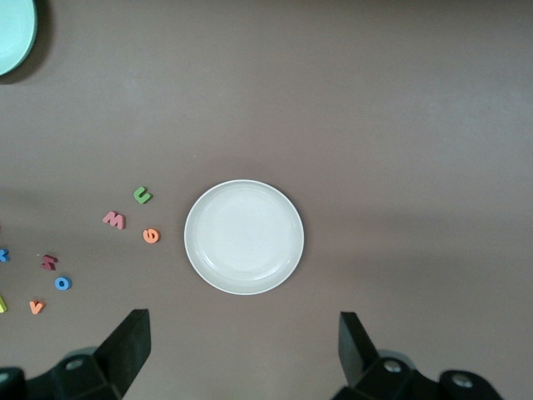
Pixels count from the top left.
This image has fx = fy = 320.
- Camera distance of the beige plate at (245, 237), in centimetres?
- 55.4 centimetres
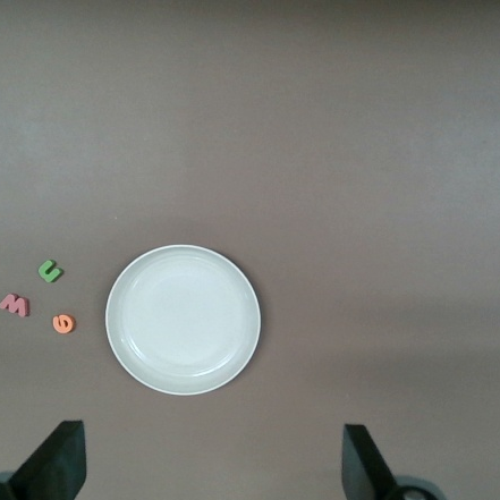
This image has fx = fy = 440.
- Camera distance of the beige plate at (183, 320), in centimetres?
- 58.3 centimetres
